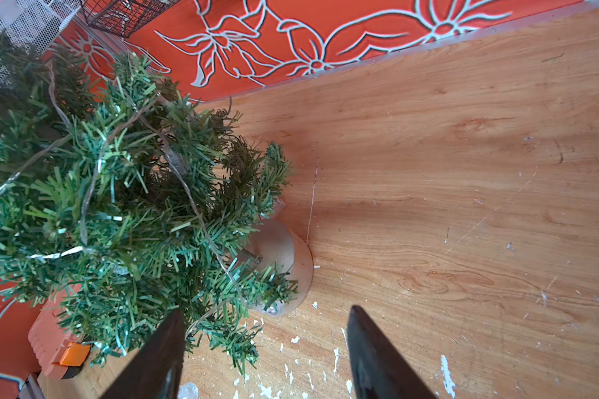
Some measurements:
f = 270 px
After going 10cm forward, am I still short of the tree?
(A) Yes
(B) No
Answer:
(B) No
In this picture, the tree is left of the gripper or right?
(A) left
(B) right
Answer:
(A) left
